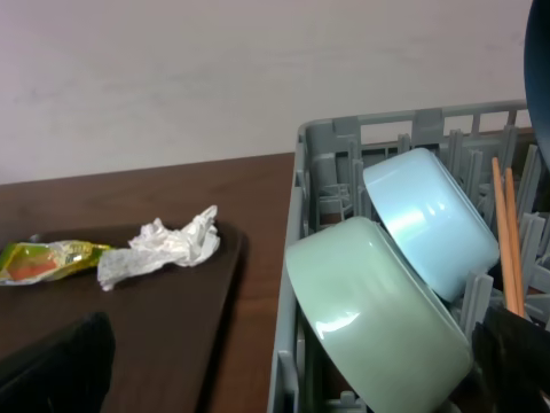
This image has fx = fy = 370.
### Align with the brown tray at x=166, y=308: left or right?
left

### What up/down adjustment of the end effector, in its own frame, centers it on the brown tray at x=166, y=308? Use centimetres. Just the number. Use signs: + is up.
-15.7

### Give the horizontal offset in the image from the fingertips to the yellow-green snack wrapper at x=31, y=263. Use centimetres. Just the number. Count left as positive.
28.5

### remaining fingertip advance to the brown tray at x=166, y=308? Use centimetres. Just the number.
19.9

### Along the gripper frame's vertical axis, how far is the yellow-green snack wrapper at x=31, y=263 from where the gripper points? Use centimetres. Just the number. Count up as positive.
-15.6

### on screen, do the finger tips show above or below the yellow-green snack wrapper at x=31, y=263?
below

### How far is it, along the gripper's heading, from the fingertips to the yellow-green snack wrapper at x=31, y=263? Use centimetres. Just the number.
26.8

